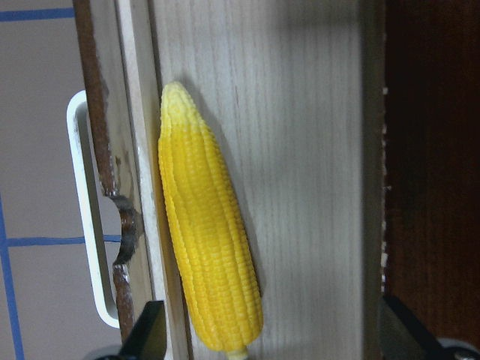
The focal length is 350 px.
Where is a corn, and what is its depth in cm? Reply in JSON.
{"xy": [206, 256], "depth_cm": 17.3}
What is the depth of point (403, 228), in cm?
17.2
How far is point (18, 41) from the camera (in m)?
0.360
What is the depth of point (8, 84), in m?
0.366
